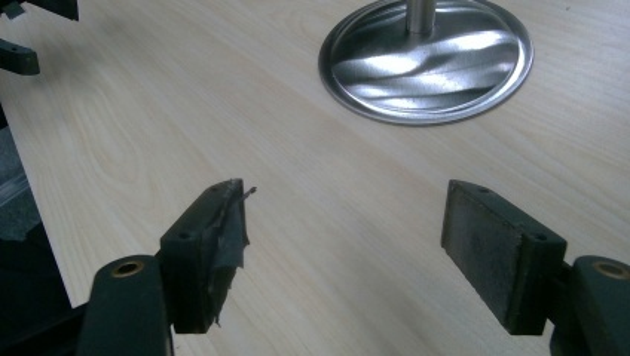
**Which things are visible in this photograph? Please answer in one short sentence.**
A round, shiny metal object with an upright stem rests on a pale tabletop, with dark gripper jaws in the foreground and other dark parts at the upper left.

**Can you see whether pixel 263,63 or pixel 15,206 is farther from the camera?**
Pixel 15,206, by depth.

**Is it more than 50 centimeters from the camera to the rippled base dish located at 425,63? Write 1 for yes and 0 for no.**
0

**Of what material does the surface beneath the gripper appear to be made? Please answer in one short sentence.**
It appears to be made of wood or a wood-effect laminate.

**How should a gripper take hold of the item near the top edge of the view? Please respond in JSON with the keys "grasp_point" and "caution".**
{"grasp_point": "the upright stem rising from the centre", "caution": "Grip firmly, as the smooth surface may slip, and keep the item level; its upper part is out of view and should be checked first."}

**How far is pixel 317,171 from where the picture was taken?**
Depth: 20.1 centimeters.

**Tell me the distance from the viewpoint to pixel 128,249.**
It's 19.8 centimeters away.

